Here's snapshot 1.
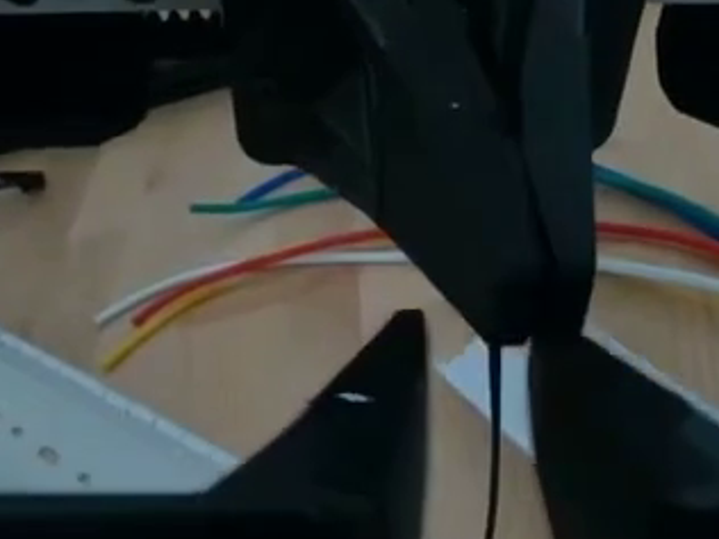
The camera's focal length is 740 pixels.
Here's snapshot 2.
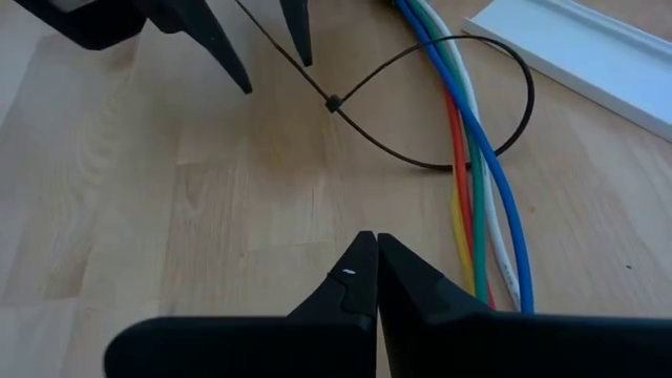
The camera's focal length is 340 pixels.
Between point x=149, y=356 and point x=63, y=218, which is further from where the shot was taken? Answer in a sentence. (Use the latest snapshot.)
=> Point x=63, y=218 is deeper.
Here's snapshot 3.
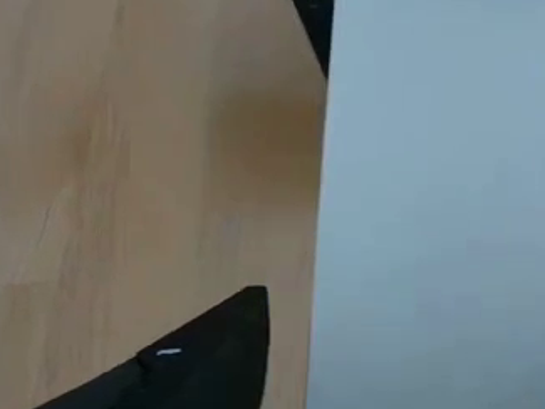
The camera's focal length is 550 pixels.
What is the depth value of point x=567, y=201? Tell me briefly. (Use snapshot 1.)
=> Somewhere near 8.0 cm.
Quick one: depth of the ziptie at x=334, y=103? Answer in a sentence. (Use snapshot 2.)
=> The camera is 20.1 cm from the ziptie at x=334, y=103.
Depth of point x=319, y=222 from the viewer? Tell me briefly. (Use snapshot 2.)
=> Looks like 16.9 cm.
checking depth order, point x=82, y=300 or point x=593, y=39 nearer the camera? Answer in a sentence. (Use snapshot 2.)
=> I'd say point x=82, y=300.
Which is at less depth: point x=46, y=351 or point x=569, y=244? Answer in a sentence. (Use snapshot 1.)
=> Point x=569, y=244 is in front.
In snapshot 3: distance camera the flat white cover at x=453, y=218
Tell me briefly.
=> 9.0 cm, roughly.
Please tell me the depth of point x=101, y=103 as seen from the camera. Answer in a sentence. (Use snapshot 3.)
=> Its depth is about 21.6 cm.
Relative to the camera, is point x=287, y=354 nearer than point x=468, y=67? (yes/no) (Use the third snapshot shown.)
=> No.
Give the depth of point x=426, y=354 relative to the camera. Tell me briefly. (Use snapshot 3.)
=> 8.1 cm or so.
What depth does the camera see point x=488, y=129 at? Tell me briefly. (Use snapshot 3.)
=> Close to 10.2 cm.
